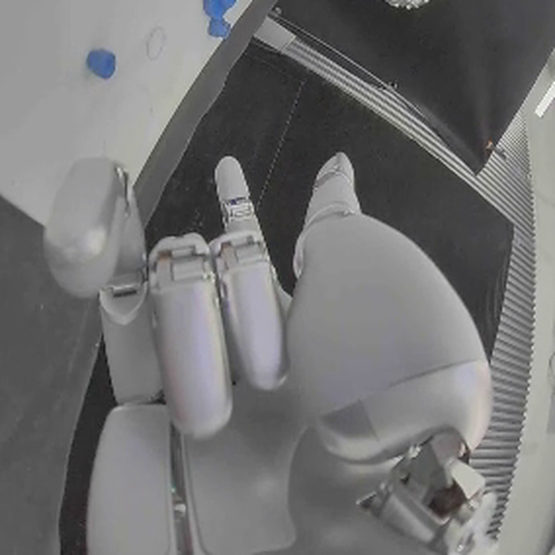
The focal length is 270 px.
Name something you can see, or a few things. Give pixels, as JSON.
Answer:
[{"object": "palm", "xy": [239, 479]}]

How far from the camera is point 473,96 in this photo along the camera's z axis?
0.772 meters

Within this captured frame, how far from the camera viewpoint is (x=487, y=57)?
61.8cm

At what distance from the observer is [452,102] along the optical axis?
84.4 centimetres

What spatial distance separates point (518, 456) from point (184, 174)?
181.3 cm

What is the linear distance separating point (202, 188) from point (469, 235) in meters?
1.084

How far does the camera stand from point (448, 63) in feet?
2.363

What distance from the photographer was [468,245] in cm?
94.0

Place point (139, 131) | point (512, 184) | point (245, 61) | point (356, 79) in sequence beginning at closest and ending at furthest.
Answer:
1. point (139, 131)
2. point (245, 61)
3. point (356, 79)
4. point (512, 184)

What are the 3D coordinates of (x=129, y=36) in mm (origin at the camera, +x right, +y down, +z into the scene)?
(-109, -125, 136)

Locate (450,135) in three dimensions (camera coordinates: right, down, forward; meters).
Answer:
(0.806, -0.505, 0.974)

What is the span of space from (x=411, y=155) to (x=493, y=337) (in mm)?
772

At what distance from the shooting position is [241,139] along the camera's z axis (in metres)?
0.802

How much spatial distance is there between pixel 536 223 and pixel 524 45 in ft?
3.742

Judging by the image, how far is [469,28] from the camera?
0.573 m

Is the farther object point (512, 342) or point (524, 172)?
point (524, 172)

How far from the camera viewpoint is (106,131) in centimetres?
16.9

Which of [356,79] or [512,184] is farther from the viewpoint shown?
[512,184]
